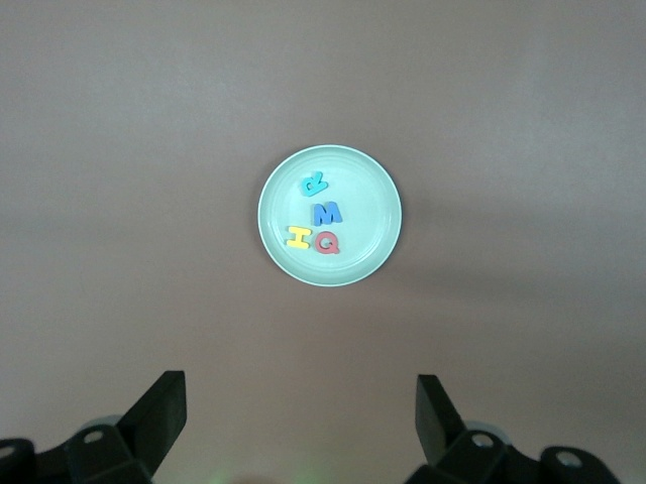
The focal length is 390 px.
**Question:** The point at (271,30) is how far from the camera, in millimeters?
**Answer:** about 514 mm

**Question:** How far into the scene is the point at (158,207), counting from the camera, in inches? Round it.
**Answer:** about 22 in

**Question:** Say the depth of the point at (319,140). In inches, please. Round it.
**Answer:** about 22 in

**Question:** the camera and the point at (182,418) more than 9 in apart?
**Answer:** no

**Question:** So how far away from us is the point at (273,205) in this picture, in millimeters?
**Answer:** about 556 mm

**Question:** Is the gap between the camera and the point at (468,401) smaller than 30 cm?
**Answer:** no

